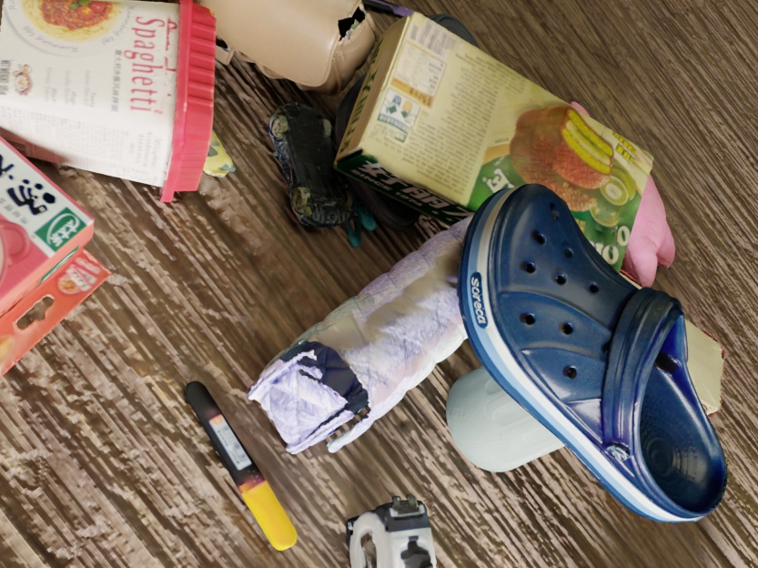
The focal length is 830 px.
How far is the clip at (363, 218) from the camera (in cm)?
66.5
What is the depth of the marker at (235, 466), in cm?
53.6
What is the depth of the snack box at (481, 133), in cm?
64.3
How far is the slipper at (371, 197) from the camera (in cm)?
70.7
